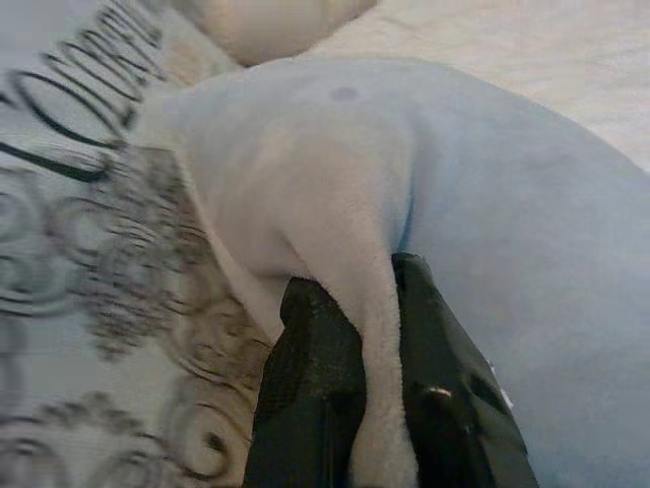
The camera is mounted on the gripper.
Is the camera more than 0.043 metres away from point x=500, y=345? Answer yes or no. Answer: Yes
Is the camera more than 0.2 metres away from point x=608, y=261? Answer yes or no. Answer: No
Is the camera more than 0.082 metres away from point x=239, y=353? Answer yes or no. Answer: Yes
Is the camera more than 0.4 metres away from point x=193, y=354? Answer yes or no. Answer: No
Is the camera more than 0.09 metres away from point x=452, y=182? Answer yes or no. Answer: Yes
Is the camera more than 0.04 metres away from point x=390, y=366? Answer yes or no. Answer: Yes
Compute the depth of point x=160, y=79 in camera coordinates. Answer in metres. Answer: 0.373
